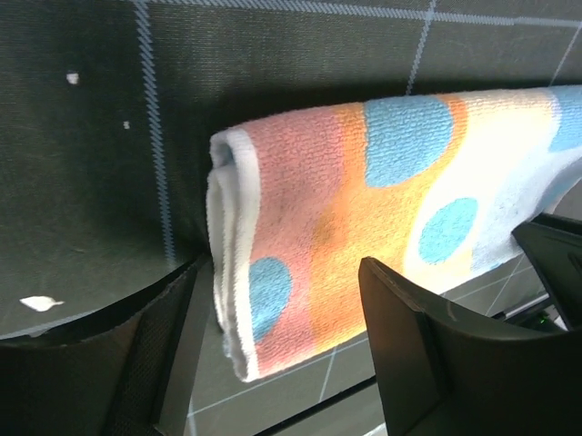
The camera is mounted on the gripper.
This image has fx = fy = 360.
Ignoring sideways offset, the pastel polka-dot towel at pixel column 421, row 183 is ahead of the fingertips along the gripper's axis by 31 millimetres.
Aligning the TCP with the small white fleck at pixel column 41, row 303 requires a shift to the left.
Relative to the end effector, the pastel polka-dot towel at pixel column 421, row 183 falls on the right.
